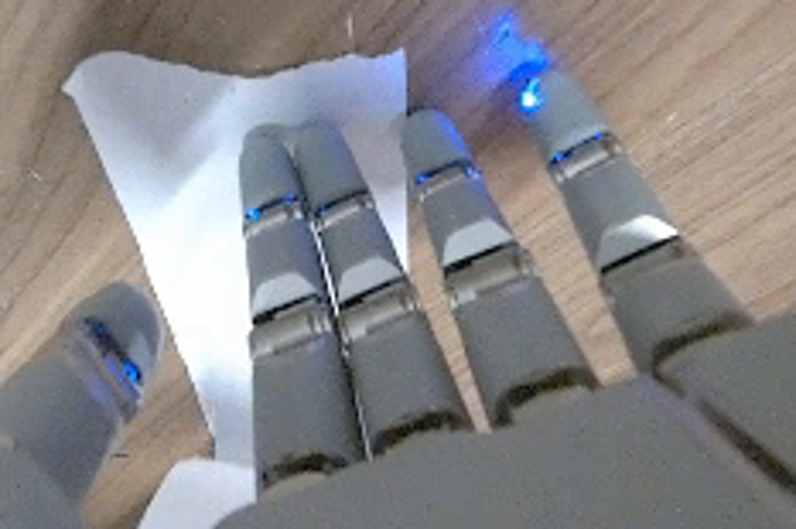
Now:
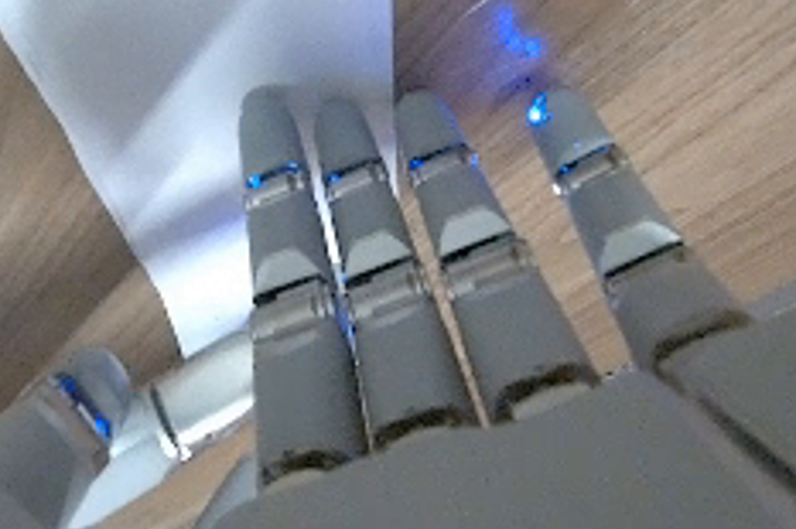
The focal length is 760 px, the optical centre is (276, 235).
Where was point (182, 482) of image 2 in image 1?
out of view
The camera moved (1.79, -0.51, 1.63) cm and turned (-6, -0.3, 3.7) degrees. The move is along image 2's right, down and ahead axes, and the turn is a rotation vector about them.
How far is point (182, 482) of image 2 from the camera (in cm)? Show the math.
Same point in image 1: out of view, so can't triangulate
Depth by eye ≈ 37.1 cm
